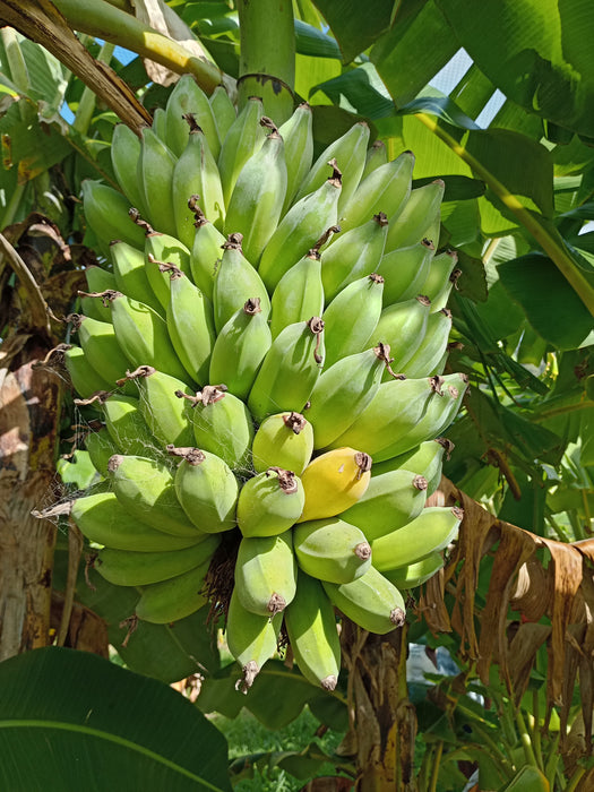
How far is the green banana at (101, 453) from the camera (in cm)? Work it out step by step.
Edge pixels: (86, 436), (107, 477)
Real span ≈ 6.3 cm
Span in pixels = sqrt((107 - 86)^2 + (477 - 436)^2) = 46 px
Focal length ≈ 660 px
Depth = focal length * real span / span in pixels = 660 * 6.3 / 46 = 90.4 cm
